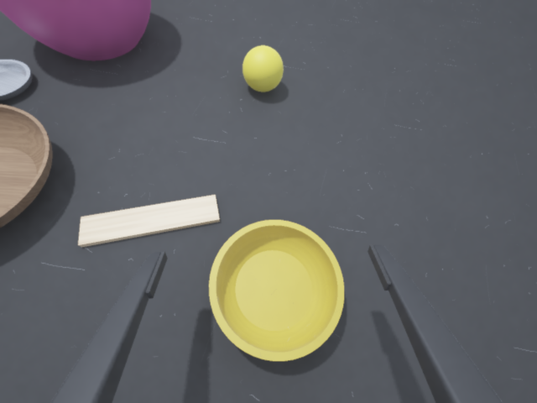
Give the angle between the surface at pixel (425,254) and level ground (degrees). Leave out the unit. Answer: 0
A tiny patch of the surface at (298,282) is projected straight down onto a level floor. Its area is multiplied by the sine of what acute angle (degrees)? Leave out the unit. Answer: 90
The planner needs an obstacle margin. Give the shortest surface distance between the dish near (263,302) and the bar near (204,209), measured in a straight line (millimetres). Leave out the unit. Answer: 27
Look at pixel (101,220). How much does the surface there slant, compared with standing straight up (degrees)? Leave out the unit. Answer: 90
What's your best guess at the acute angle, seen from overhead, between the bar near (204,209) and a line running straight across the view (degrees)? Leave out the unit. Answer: 14
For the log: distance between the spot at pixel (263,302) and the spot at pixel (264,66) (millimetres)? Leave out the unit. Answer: 214
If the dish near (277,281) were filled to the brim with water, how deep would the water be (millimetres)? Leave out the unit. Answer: 22
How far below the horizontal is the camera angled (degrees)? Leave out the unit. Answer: 61
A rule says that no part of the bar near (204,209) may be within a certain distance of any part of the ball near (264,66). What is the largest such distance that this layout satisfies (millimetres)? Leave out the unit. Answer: 129
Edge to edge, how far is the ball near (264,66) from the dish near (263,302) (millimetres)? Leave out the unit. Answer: 153
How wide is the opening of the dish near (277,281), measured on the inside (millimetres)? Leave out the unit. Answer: 78
